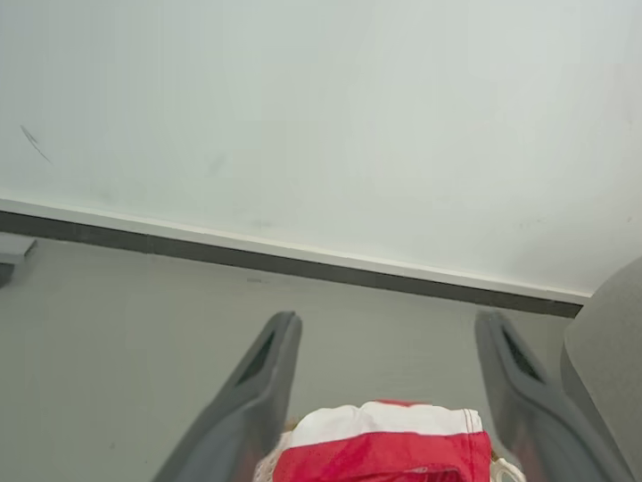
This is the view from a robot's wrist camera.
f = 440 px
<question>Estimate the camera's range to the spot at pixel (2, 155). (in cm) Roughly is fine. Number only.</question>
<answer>73</answer>
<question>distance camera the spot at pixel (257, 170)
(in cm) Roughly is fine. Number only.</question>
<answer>74</answer>
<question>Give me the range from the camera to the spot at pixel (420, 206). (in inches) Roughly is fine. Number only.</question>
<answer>30</answer>
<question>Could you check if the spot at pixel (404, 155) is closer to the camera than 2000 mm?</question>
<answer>Yes.</answer>
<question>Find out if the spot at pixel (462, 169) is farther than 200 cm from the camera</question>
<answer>No.</answer>
